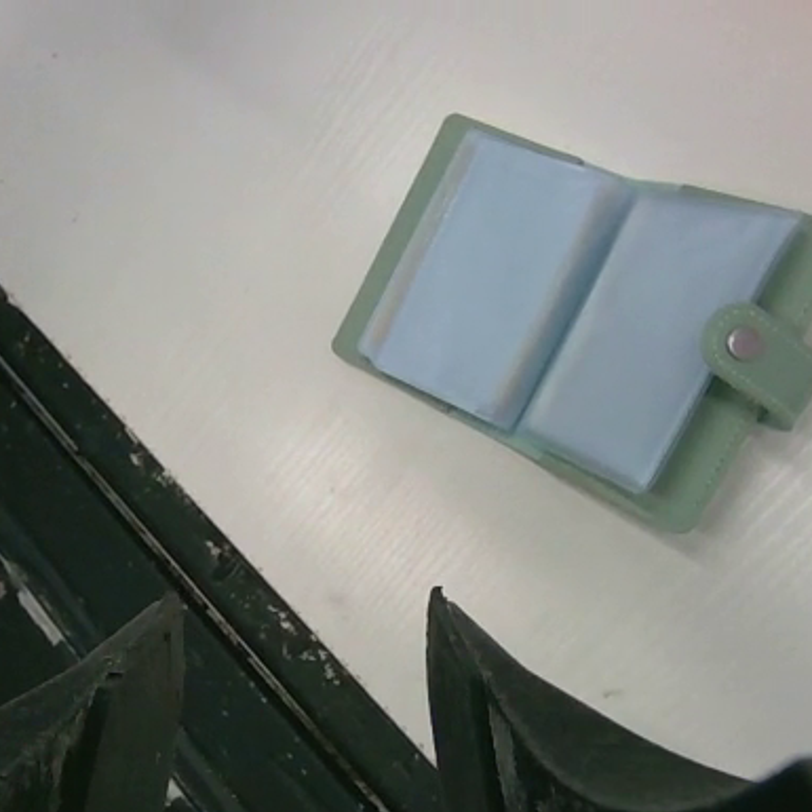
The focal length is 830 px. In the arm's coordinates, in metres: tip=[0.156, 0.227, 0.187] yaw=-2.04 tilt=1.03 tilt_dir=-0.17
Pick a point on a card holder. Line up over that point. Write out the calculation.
Card holder: at (610, 321)
Going straight down, the gripper lands at: (528, 601)
Error right in the image ~ 0.036 m
Error up in the image ~ 0.095 m
Image right, in the arm's axes = (cos(yaw), sin(yaw)) = (cos(-2.04), sin(-2.04)) = (-0.452, -0.892)
Image up, in the arm's axes = (-sin(yaw), cos(yaw)) = (0.892, -0.452)
Move = error right * image right + error up * image up = 0.036 * (-0.452, -0.892) + 0.095 * (0.892, -0.452) = (0.068, -0.075) m
Target = tip + move = (0.156, 0.227) + (0.068, -0.075) = (0.224, 0.152) m
Distance to move = sqrt(0.068**2 + (-0.075)**2) = 0.101 m
Lined up already (within 0.02 m)? 0.101 >= 0.02, so no
